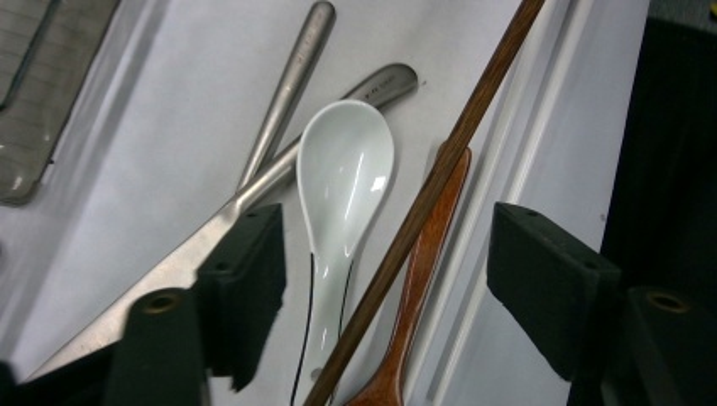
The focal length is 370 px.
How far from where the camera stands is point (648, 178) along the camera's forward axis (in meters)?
0.215

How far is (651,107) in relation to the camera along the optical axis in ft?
0.727

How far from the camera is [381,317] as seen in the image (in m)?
0.166

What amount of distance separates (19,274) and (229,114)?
0.396 feet

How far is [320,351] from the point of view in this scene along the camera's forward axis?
15.2 cm

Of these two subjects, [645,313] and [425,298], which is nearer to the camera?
[645,313]

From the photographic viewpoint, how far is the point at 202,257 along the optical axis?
15.6 cm

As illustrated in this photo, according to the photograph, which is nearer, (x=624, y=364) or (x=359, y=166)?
(x=624, y=364)

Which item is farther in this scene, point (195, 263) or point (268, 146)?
point (268, 146)

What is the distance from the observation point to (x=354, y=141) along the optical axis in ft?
0.530

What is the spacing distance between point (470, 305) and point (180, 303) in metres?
0.134

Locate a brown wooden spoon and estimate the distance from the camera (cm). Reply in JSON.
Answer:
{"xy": [421, 269], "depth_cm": 16.3}

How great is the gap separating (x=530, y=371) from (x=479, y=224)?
0.069 m

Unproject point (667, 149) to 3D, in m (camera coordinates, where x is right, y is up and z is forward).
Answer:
(0.184, 0.032, 0.217)

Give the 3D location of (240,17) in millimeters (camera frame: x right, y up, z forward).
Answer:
(-61, 96, 188)

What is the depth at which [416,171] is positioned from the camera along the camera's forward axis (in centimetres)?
17.6

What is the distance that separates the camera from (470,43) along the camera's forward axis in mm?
187

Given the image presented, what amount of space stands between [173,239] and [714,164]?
29.2 centimetres

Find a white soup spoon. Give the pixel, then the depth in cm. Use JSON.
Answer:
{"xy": [344, 186], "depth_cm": 16.3}
